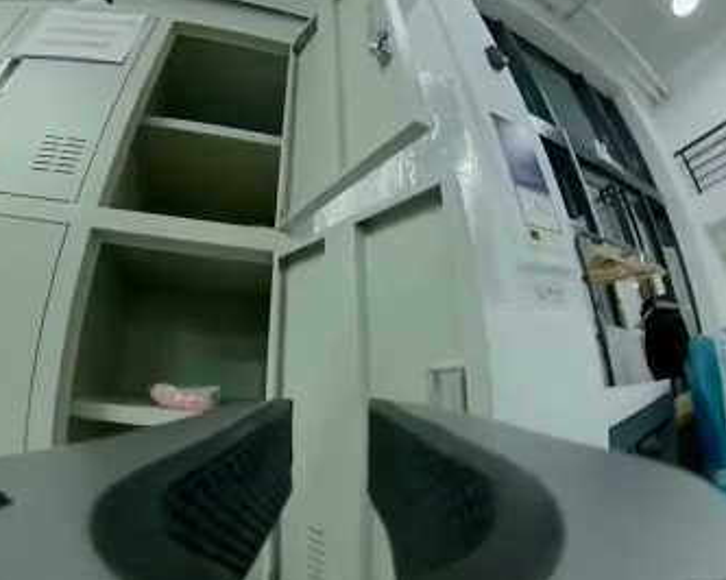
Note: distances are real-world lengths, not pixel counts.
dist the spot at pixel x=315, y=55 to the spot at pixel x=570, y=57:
4.96 m.
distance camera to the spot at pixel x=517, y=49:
2.88 m.
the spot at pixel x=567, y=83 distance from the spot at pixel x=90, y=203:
5.16 m.
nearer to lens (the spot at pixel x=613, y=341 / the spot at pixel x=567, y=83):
The spot at pixel x=613, y=341.
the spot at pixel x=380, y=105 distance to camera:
0.31 m.
